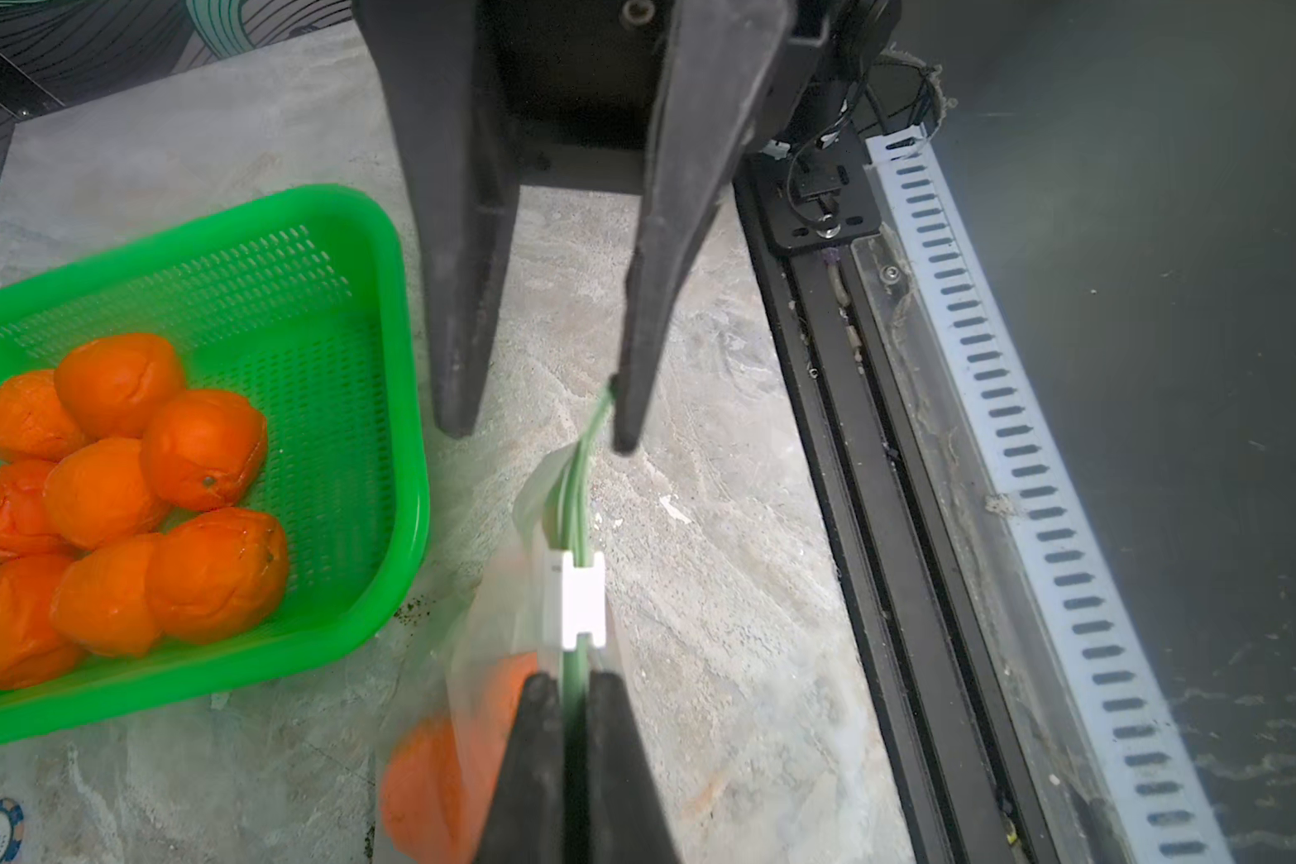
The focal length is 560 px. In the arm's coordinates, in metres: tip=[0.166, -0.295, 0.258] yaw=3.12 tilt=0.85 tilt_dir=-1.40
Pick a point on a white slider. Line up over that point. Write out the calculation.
White slider: at (576, 600)
Where the gripper would land: (663, 625)
Error right in the image ≈ 0.004 m
Error up in the image ≈ 0.014 m
Image right, in the arm's axes = (cos(yaw), sin(yaw)) = (cos(3.12), sin(3.12)) = (-1.000, 0.022)
Image up, in the arm's axes = (-sin(yaw), cos(yaw)) = (-0.022, -1.000)
Move = error right · image right + error up · image up = 0.004 · (-1.000, 0.022) + 0.014 · (-0.022, -1.000) = (-0.004, -0.014) m
Target = tip + move = (0.166, -0.295) + (-0.004, -0.014) = (0.162, -0.309) m
Distance to move = √((-0.004)² + (-0.014)²) = 0.015 m
Already lined up (within 0.02 m)? 0.015 < 0.02, so yes
